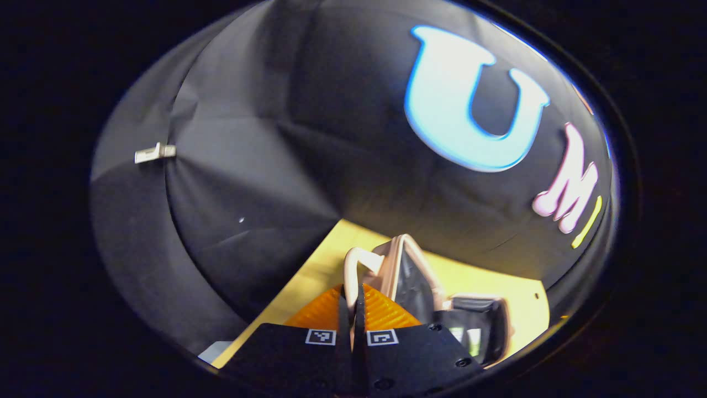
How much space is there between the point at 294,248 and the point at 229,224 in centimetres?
22.1

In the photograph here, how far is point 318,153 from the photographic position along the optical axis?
38.0cm

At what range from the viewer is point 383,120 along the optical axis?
11.32 inches

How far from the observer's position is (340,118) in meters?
0.308

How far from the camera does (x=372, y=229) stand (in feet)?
1.723

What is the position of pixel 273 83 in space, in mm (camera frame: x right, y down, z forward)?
(-167, -284, 260)

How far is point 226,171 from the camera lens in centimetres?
32.9

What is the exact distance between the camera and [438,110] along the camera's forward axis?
0.238 metres

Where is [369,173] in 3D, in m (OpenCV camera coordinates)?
(0.037, -0.073, 0.380)

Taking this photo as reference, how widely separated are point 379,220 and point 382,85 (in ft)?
1.238

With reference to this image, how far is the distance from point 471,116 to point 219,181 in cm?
54.4

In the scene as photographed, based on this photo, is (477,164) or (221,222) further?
(221,222)

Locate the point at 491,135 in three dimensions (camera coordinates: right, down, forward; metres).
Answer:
(0.251, -0.139, 0.225)

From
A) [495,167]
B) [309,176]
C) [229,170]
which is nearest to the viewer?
[495,167]

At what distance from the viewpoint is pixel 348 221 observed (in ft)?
1.829

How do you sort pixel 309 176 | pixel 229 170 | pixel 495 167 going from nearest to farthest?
pixel 495 167, pixel 229 170, pixel 309 176

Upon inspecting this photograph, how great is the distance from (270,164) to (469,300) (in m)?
0.637

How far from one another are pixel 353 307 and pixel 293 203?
1.355 ft

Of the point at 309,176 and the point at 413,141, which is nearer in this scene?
the point at 413,141

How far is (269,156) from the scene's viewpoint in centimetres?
37.0

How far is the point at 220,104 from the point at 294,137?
0.672 feet

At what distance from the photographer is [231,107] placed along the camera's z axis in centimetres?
25.8

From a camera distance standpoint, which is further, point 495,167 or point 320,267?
point 320,267
